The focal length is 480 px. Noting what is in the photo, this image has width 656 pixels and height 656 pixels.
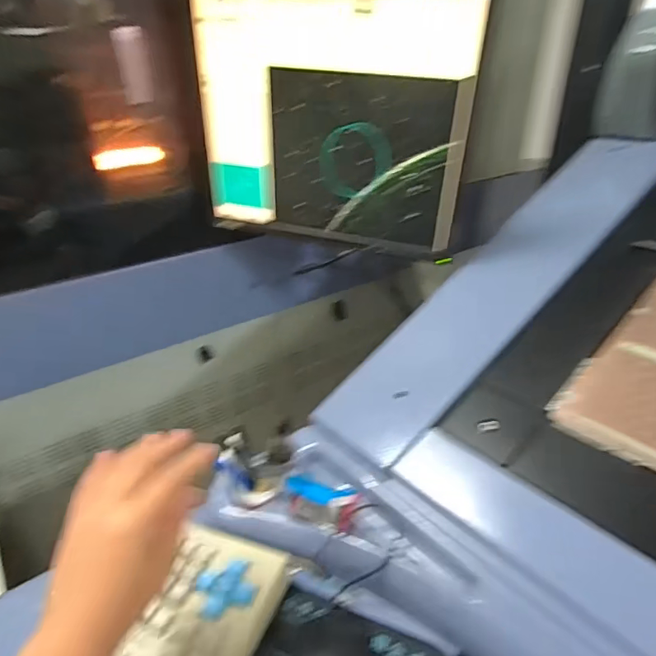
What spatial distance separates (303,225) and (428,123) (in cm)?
22.4

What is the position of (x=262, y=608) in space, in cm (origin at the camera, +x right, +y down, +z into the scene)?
(-5.8, 25.5, 41.4)

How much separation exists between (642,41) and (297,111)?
464 millimetres

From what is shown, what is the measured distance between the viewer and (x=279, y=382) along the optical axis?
113.7 cm

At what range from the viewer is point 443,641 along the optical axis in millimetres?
393

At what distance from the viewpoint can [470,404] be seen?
0.513 metres

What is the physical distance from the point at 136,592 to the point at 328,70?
1.917 ft

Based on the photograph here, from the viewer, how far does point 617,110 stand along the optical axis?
0.720m

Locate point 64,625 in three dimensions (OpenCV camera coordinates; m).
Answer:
(-0.158, 0.181, 0.278)

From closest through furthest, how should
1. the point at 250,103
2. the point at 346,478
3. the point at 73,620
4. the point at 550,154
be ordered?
the point at 73,620 < the point at 346,478 < the point at 250,103 < the point at 550,154

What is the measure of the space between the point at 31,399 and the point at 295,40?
713mm

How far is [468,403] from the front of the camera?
514 millimetres

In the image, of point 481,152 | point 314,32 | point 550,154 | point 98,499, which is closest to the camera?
point 98,499

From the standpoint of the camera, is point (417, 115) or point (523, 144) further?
point (523, 144)

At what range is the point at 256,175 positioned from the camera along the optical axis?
0.714 metres

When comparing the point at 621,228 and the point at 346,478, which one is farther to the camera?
the point at 621,228

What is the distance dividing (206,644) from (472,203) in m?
1.184

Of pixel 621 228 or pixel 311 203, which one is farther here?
pixel 311 203

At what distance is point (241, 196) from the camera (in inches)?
28.98

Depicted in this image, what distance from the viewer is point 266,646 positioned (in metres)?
0.408

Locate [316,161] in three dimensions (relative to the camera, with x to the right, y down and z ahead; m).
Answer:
(-0.014, -0.220, 0.680)

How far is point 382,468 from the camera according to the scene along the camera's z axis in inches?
19.29

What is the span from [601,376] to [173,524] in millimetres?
419
